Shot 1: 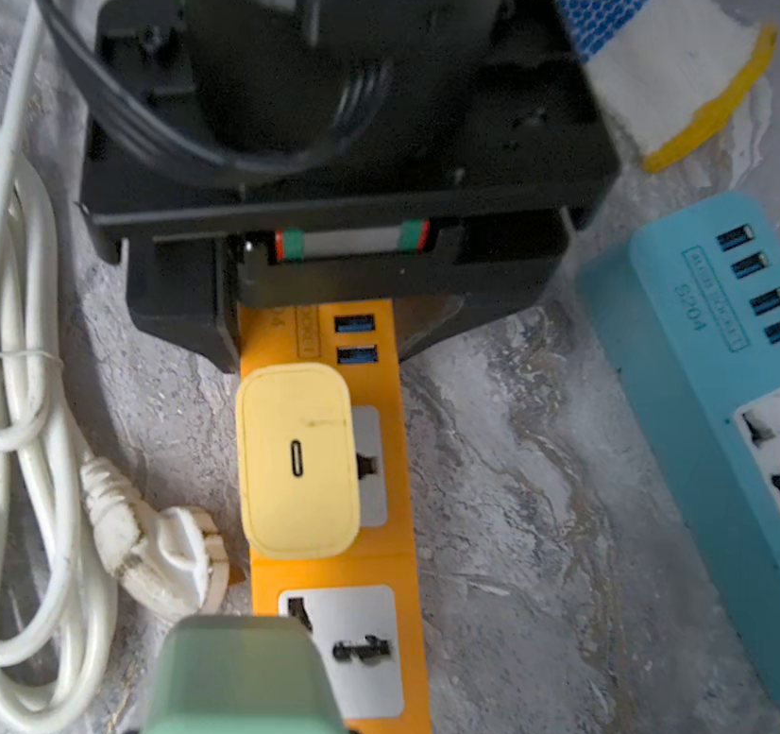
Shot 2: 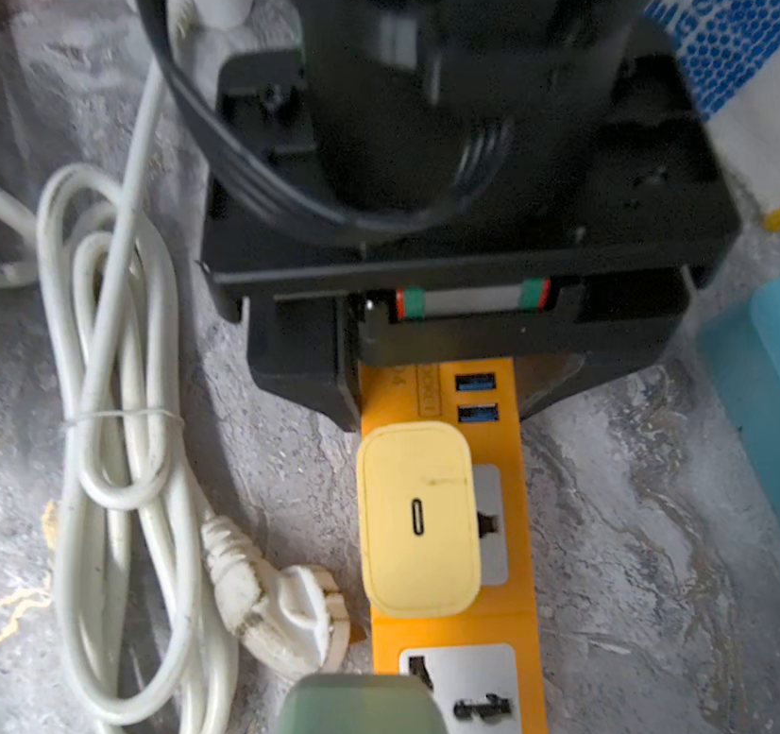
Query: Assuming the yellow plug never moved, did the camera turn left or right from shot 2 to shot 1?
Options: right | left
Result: right
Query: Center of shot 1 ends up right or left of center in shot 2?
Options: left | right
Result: right
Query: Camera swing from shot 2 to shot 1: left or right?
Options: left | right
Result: right
